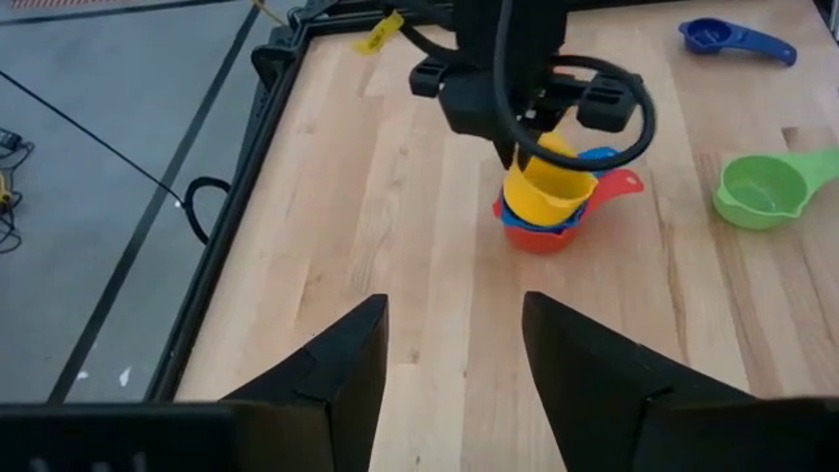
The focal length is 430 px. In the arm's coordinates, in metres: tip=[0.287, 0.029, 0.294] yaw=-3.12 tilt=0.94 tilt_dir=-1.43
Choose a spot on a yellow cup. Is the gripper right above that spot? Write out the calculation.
Yellow cup: at (555, 201)
Where the gripper would land: (497, 455)
Error right in the image ≈ 0.071 m
Error up in the image ≈ 0.186 m
Image right, in the arm's axes = (cos(yaw), sin(yaw)) = (cos(-3.12), sin(-3.12)) = (-1.000, -0.022)
Image up, in the arm's axes = (-sin(yaw), cos(yaw)) = (0.022, -1.000)
Move = error right · image right + error up · image up = 0.071 · (-1.000, -0.022) + 0.186 · (0.022, -1.000) = (-0.067, -0.188) m
Goal = tip + move = (0.287, 0.029) + (-0.067, -0.188) = (0.220, -0.159) m
Length of the move = √((-0.067)² + (-0.188)²) = 0.200 m
Lined up (within 0.02 m)? 0.200 ≥ 0.02, so no
